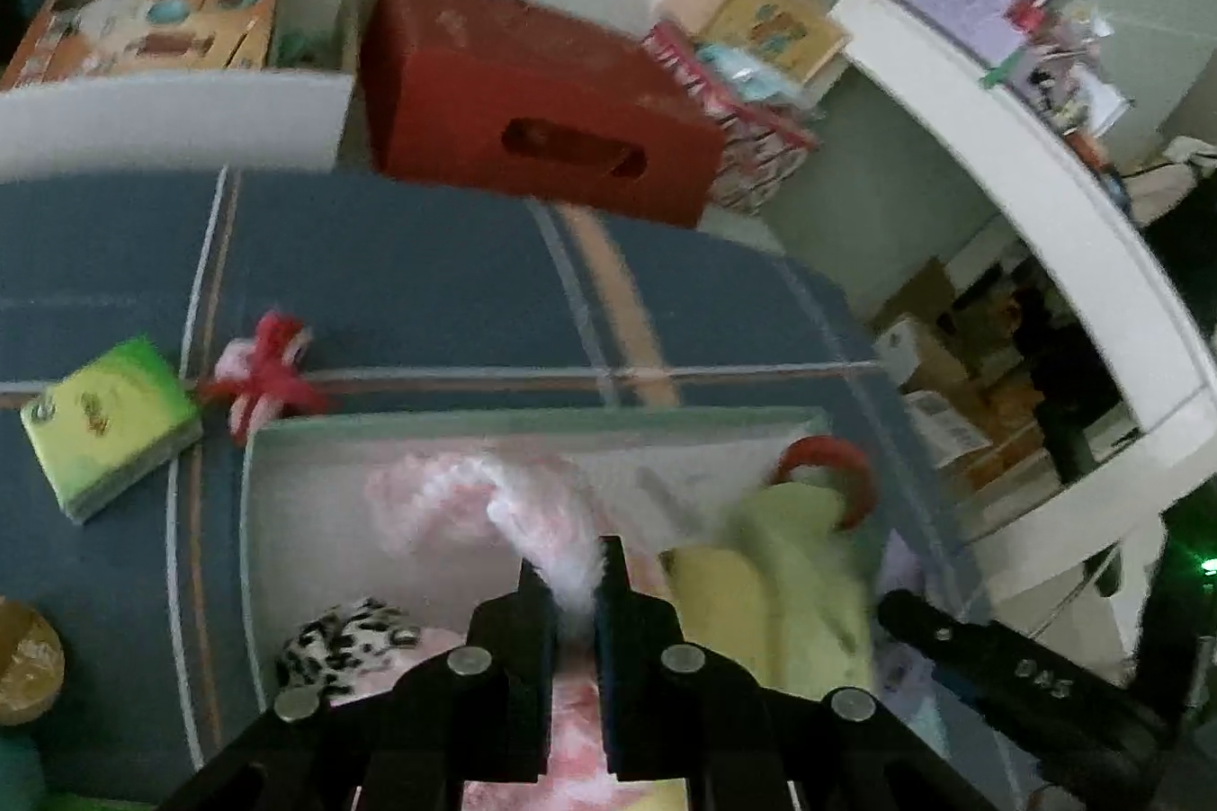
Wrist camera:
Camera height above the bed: 0.192 m
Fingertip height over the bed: 0.076 m
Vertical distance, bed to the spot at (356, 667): 0.046 m
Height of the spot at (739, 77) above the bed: 0.091 m
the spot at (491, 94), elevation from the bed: 0.022 m
